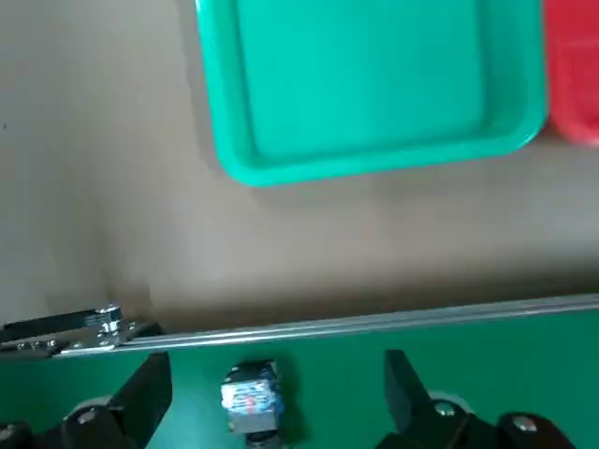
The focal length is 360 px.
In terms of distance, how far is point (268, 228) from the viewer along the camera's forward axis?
1.121 ft

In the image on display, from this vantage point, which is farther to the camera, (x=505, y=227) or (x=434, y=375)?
(x=505, y=227)

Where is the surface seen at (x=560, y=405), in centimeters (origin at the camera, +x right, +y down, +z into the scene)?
(19.2, 13.3, 26.6)

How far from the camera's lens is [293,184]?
335 millimetres

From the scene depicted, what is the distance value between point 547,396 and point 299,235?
0.23 m

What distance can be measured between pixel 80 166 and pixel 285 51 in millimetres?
230

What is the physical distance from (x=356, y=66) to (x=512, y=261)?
22.0 cm

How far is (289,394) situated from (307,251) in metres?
0.12

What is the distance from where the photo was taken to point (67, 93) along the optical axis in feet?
1.15

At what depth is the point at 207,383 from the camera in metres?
0.29

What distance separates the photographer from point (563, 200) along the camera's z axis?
0.31m

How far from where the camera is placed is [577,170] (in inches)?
12.03

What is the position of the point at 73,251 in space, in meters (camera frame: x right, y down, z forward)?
(-0.232, 0.025, 0.367)

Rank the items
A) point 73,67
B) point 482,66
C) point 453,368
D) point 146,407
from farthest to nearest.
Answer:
point 73,67
point 482,66
point 453,368
point 146,407

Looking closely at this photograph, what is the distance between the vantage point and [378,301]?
0.34m

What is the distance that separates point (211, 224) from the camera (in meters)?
0.35

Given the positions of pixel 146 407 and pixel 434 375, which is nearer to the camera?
pixel 146 407

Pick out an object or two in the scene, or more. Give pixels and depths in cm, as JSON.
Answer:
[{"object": "green tray", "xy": [370, 80], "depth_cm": 31.6}]
